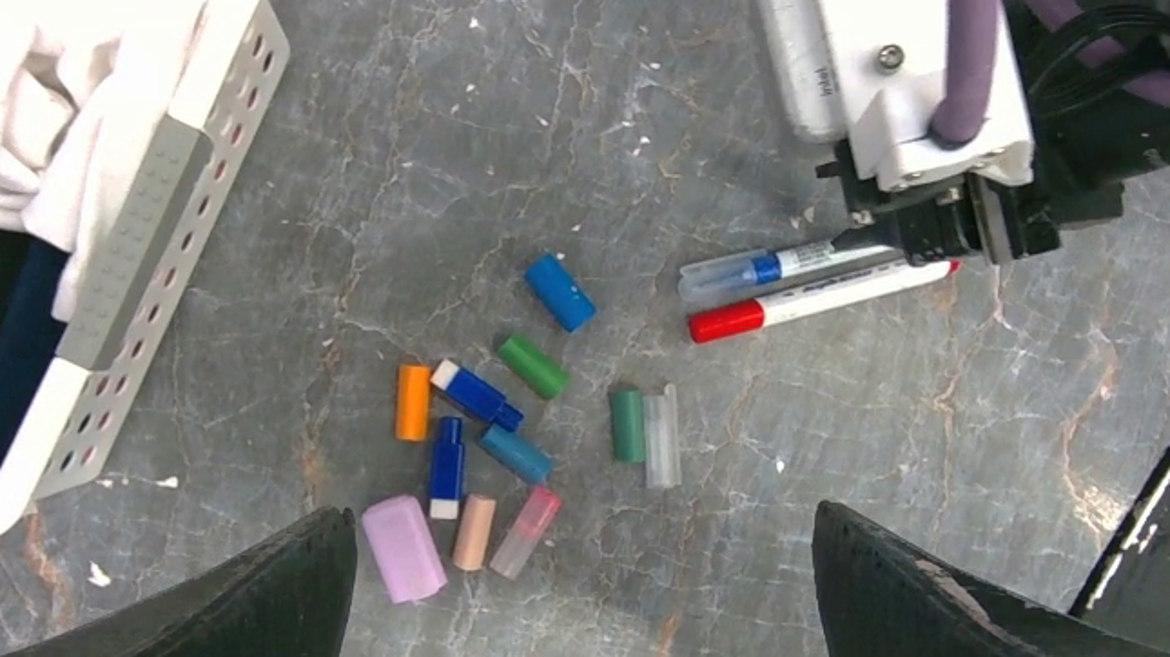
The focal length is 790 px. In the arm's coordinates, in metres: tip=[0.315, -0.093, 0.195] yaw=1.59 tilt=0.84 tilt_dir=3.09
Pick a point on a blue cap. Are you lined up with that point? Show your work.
Blue cap: at (548, 280)
Spot straight below the gripper: (550, 448)
Error right in the picture ≈ -0.001 m
Error up in the picture ≈ 0.069 m
Picture right, in the arm's axes = (cos(yaw), sin(yaw)) = (cos(1.59), sin(1.59)) = (-0.019, 1.000)
Picture up, in the arm's axes = (-sin(yaw), cos(yaw)) = (-1.000, -0.019)
Move = error right × picture right + error up × picture up = -0.001 × (-0.019, 1.000) + 0.069 × (-1.000, -0.019) = (-0.069, -0.002) m
Goal = tip + move = (0.315, -0.093) + (-0.069, -0.002) = (0.246, -0.095) m
Distance to move = √((-0.069)² + (-0.002)²) = 0.069 m
Lined up (within 0.02 m)? 0.069 ≥ 0.02, so no
